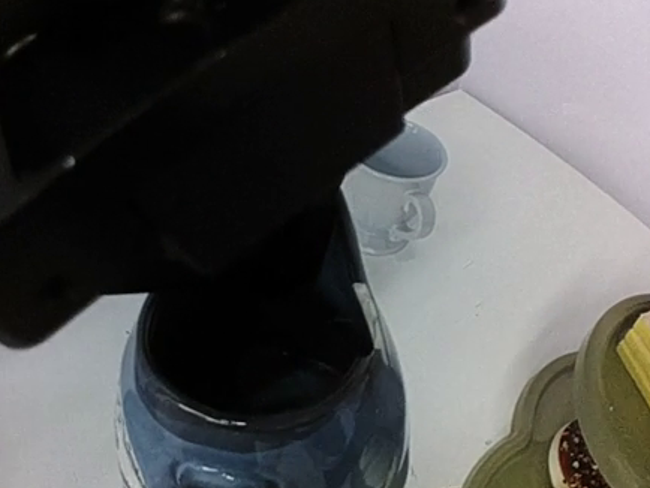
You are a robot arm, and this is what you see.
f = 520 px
**Question:** Is pixel (442, 280) or is pixel (339, 222) the farther one from the camera?
Options: pixel (339, 222) | pixel (442, 280)
**Answer:** pixel (442, 280)

**Question:** Is pixel (138, 171) or is pixel (373, 457) the farther one from the camera?
Options: pixel (373, 457) | pixel (138, 171)
**Answer:** pixel (373, 457)

**Question:** Is pixel (424, 322) or is pixel (29, 367) the farther one from the camera?
Options: pixel (29, 367) | pixel (424, 322)
**Answer:** pixel (424, 322)

**Question:** Where along the depth axis is pixel (646, 342), counting from the camera?
Options: 22.4 centimetres | 32.5 centimetres | 47.2 centimetres
**Answer:** 22.4 centimetres

**Question:** Checking: how far is pixel (424, 322) from pixel (29, 367)?
Options: 30.8 centimetres | 59.7 centimetres
**Answer:** 30.8 centimetres

**Question:** What's the distance between pixel (646, 342) and pixel (442, 280)?
Options: 8.8 centimetres | 35.9 centimetres | 22.5 centimetres | 14.0 centimetres
**Answer:** 22.5 centimetres

**Question:** What is the Euclidean distance between pixel (339, 222) and pixel (138, 171)?
Options: 8.7 centimetres | 13.7 centimetres
**Answer:** 8.7 centimetres

